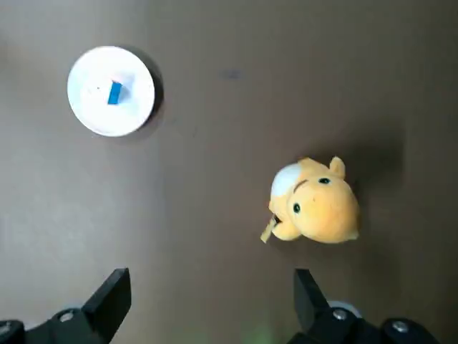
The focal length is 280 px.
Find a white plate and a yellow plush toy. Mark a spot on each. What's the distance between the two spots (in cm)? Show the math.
White plate: pixel (86, 108), depth ≈ 59.6 cm
Yellow plush toy: pixel (315, 212), depth ≈ 41.8 cm
Gap in the image plane ≈ 48.3 cm
Depth gap = 59.6 - 41.8 = 17.8 cm
Distance = √(gap in the image plane² + depth gap²) = √(48.3² + 17.8²) = 51.5 cm
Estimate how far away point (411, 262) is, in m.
0.658
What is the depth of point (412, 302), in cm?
67.0
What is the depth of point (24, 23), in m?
0.583
